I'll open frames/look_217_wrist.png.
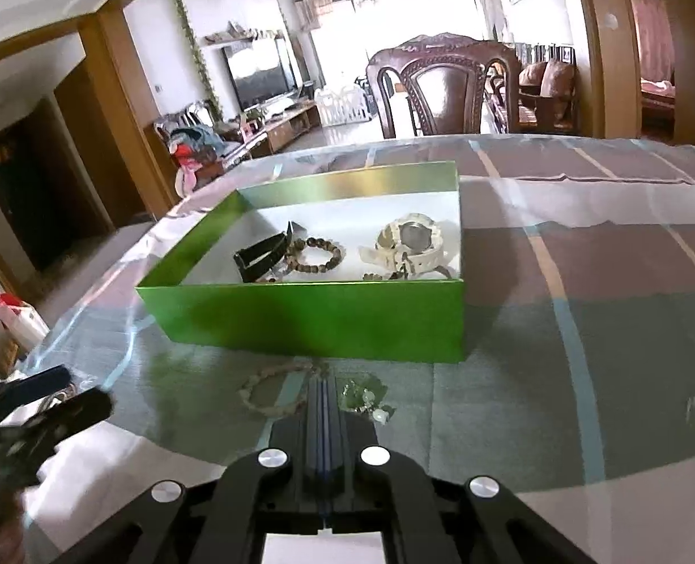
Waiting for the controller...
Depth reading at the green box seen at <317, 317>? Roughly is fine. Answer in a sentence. The photo places the green box seen at <317, 317> at a depth of 235 mm.
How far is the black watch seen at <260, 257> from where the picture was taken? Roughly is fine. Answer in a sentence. The estimated depth of the black watch seen at <260, 257> from the camera is 389 mm.
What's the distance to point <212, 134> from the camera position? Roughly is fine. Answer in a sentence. Looking through the camera, point <212, 134> is about 2934 mm away.
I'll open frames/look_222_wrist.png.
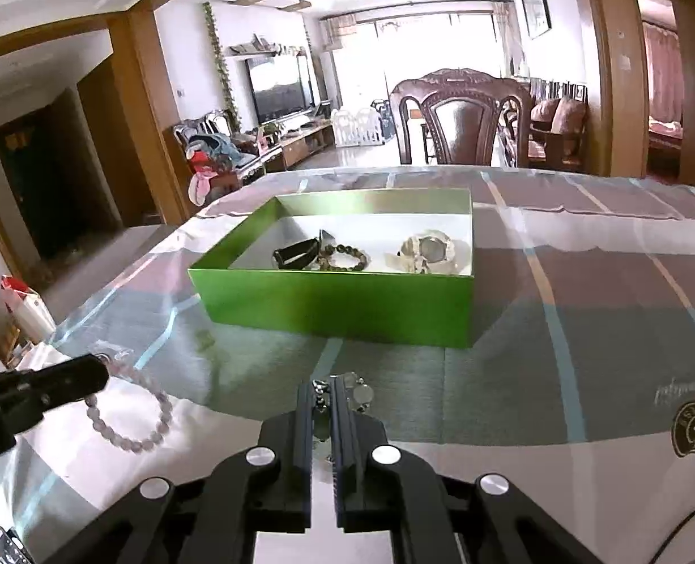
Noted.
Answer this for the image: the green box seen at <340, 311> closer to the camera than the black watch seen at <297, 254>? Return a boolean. True
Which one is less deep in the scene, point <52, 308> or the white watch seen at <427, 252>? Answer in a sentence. Looking at point <52, 308> and the white watch seen at <427, 252>, the camera sits closer to the white watch seen at <427, 252>.
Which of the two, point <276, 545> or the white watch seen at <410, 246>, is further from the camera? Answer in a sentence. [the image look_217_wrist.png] Between point <276, 545> and the white watch seen at <410, 246>, the one lying at greater depth is the white watch seen at <410, 246>.
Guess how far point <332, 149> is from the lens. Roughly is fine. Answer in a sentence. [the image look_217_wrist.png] Along the camera's viewing axis, point <332, 149> is 740 mm out.
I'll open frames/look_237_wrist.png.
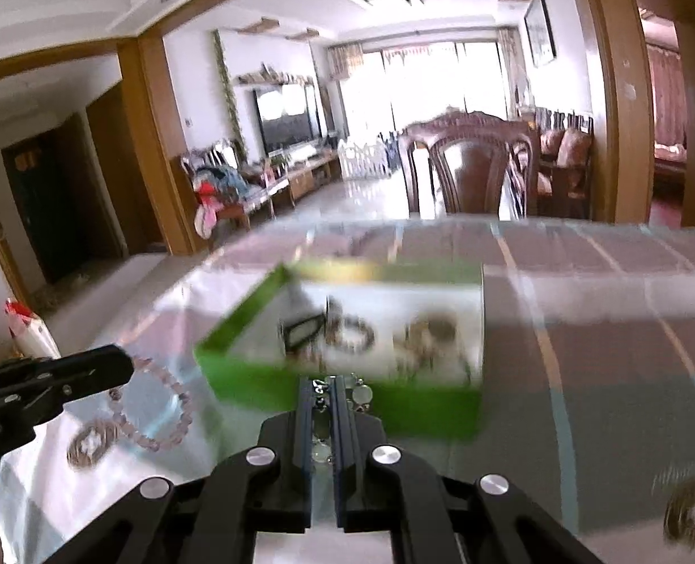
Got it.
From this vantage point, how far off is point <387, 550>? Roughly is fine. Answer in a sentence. Point <387, 550> appears at a camera distance of 194 mm.
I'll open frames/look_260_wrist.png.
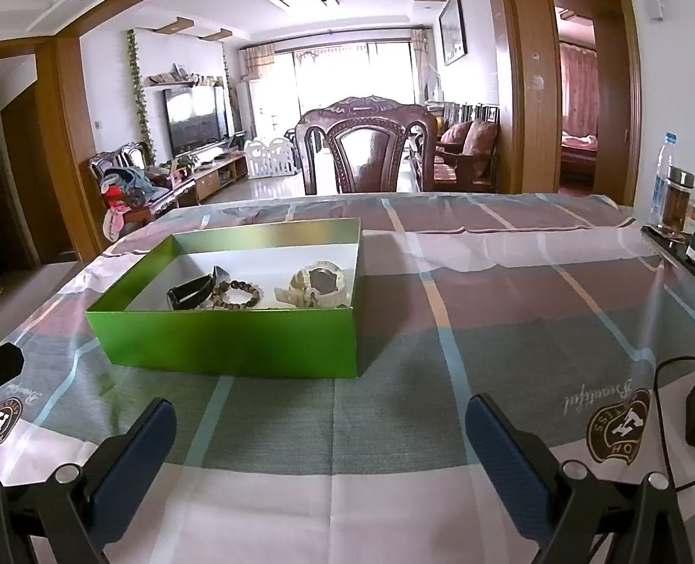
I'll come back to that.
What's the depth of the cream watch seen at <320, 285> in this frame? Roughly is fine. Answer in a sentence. Looking through the camera, the cream watch seen at <320, 285> is about 399 mm away.
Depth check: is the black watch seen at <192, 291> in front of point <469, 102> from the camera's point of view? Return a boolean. True
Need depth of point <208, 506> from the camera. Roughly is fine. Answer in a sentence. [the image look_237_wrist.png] The distance between the lens and point <208, 506> is 57 mm.
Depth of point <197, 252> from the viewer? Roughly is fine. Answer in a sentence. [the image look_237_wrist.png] The photo places point <197, 252> at a depth of 3288 mm.
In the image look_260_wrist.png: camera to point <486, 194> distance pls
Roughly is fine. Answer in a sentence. From the look of it, point <486, 194> is 758 mm from the camera.
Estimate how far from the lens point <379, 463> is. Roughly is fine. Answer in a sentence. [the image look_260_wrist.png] Point <379, 463> is at a depth of 219 mm.
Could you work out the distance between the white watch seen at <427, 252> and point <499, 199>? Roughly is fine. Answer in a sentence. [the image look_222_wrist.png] The real-world distance between the white watch seen at <427, 252> and point <499, 199> is approximately 258 mm.
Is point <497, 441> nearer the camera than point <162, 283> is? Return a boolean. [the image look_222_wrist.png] True
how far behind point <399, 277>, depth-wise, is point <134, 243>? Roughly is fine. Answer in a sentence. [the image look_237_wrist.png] The range offset of point <134, 243> beyond point <399, 277> is 3235 mm.
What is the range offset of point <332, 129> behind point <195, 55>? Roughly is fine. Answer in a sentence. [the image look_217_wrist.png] Compared with point <195, 55>, point <332, 129> is farther from the lens by 1380 mm.
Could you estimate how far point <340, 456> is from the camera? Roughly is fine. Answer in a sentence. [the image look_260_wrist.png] Seen from the camera, point <340, 456> lies at a depth of 226 mm.
